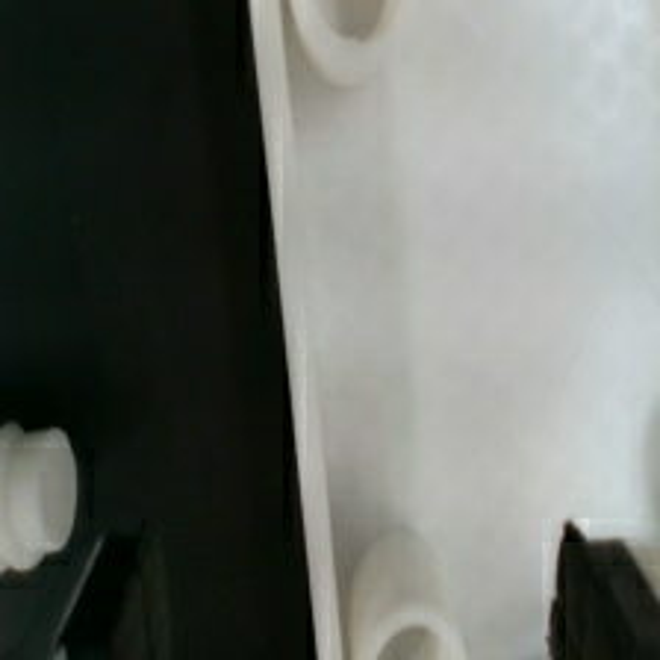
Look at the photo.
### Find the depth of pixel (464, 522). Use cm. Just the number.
15.4

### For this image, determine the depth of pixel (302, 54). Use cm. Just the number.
13.6

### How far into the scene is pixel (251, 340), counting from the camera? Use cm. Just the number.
14.8

